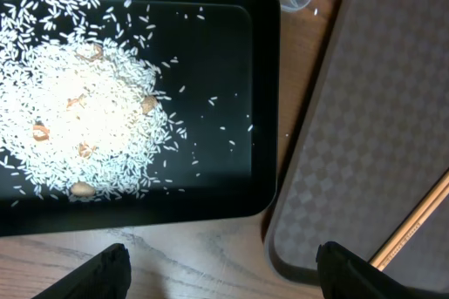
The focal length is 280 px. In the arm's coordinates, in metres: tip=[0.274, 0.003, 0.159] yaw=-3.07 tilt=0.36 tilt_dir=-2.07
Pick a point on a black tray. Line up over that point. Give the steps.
Black tray: at (224, 46)
Spot straight below the gripper: (184, 167)
Offset right in the picture ~ 0.036 m
Offset up in the picture ~ 0.106 m
Picture right, in the arm's axes = (cos(yaw), sin(yaw)) = (cos(-3.07), sin(-3.07)) = (-0.997, -0.072)
Picture up, in the arm's axes = (-sin(yaw), cos(yaw)) = (0.072, -0.997)
Move = offset right * picture right + offset up * picture up = 0.036 * (-0.997, -0.072) + 0.106 * (0.072, -0.997) = (-0.028, -0.108) m
Target = tip + move = (0.274, 0.003) + (-0.028, -0.108) = (0.246, -0.105) m
Distance to move = sqrt((-0.028)**2 + (-0.108)**2) = 0.112 m
Already lined up (within 0.02 m)? 0.112 >= 0.02, so no
